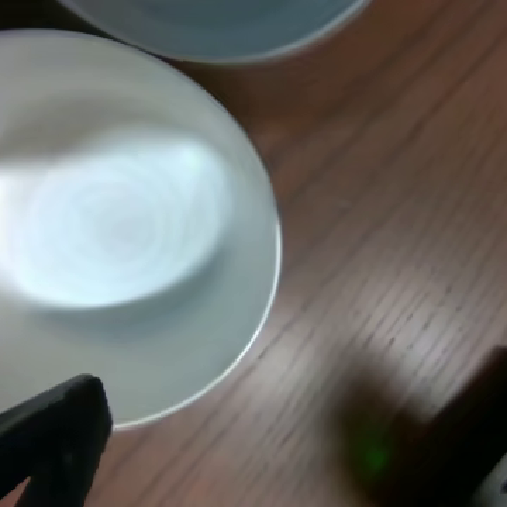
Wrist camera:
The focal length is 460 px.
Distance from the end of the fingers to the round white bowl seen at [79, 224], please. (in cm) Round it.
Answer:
about 13cm
